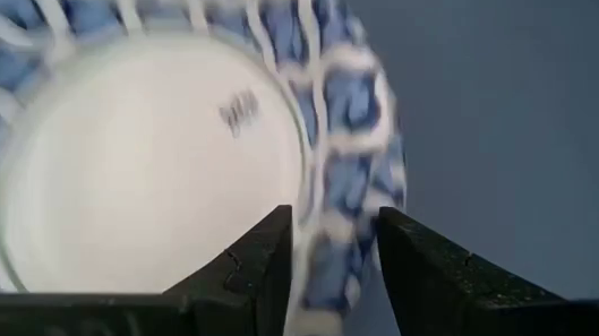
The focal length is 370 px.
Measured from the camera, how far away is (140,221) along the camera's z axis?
13.3 cm

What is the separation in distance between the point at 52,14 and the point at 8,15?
0.048ft

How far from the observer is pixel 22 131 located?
13.7 centimetres

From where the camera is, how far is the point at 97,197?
5.30 inches

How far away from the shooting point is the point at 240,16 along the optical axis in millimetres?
143

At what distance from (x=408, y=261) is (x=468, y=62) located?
0.14 meters

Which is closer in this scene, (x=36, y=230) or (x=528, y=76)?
(x=36, y=230)

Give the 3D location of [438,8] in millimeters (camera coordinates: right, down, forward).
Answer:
(73, -84, 191)

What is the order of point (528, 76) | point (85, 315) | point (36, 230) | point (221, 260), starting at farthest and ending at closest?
point (528, 76) > point (36, 230) > point (221, 260) > point (85, 315)

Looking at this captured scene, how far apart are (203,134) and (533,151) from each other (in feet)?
0.47

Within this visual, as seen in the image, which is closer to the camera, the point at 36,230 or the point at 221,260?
the point at 221,260

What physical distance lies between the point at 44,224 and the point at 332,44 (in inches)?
4.79

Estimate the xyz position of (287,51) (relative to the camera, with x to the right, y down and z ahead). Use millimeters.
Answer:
(-5, -45, 139)

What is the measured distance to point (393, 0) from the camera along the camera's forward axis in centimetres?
19.5

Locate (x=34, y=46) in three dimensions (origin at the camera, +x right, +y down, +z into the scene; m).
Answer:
(-0.103, -0.047, 0.139)

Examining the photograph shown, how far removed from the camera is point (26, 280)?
12.3cm

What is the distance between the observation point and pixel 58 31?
0.14m

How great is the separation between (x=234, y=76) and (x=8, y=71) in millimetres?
85

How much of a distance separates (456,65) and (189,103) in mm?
129

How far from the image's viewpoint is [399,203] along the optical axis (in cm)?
12.0

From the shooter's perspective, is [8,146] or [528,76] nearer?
[8,146]

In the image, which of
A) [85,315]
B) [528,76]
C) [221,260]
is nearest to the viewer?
[85,315]

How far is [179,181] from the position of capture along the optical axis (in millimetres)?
136
